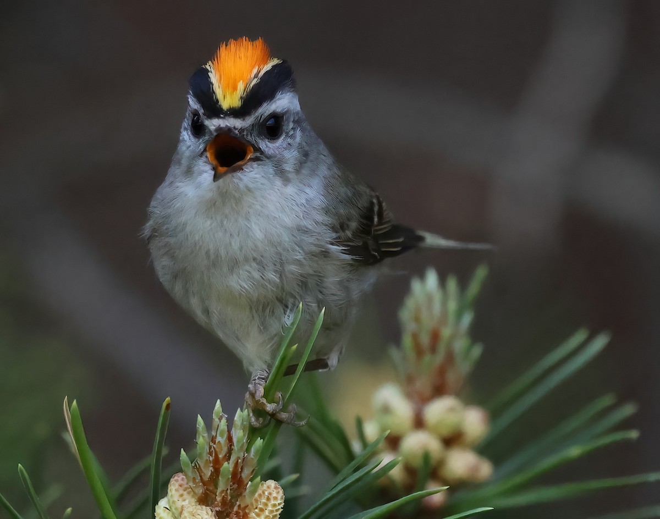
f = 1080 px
> What depth would a depth sensor at the camera report for the green pine needle located at 548,383 in centimeters? Format: JSON
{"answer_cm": 17.7}
